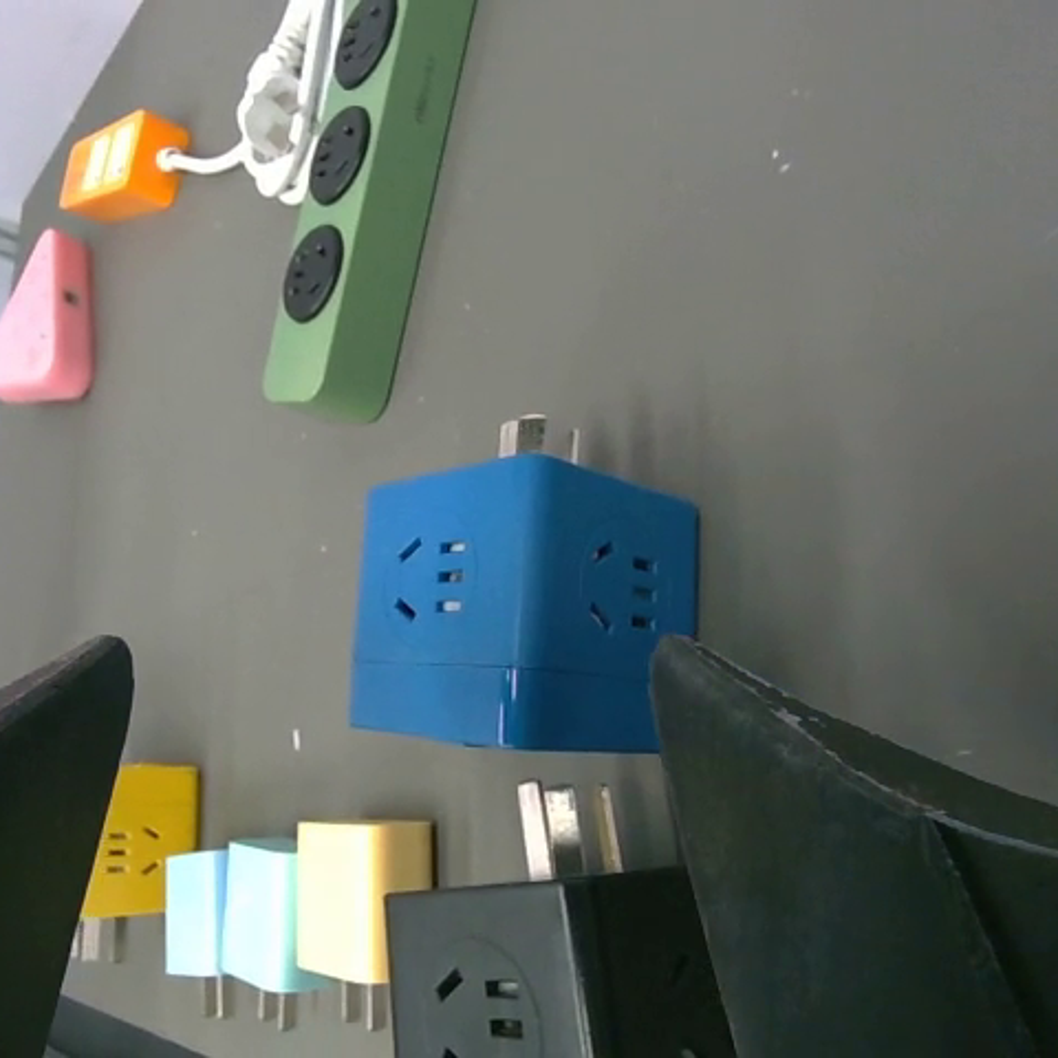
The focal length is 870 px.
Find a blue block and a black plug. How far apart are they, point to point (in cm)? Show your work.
Blue block: pixel (527, 578), depth ≈ 16.7 cm
Black plug: pixel (567, 964), depth ≈ 14.3 cm
Gap across the image ≈ 6.3 cm
Depth gap = 16.7 - 14.3 = 2.4 cm
Distance = √(gap across the image² + depth gap²) = √(6.3² + 2.4²) = 6.7 cm
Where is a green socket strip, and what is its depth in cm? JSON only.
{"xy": [351, 276], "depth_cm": 30.0}
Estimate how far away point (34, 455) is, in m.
0.695
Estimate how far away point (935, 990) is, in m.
0.070
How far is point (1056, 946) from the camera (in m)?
0.058
